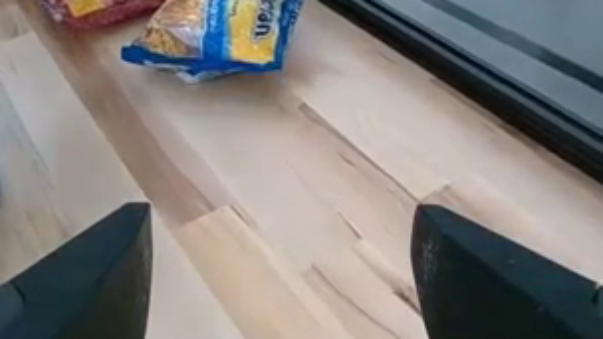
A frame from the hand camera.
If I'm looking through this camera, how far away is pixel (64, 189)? Pixel (64, 189) sits about 38.3 cm away.
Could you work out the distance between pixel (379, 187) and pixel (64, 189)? The distance is about 19.2 cm.
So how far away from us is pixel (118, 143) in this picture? I'd say 41.6 cm.
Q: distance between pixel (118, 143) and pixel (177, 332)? I get 15.4 cm.
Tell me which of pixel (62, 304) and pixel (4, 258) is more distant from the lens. Pixel (4, 258), by depth.
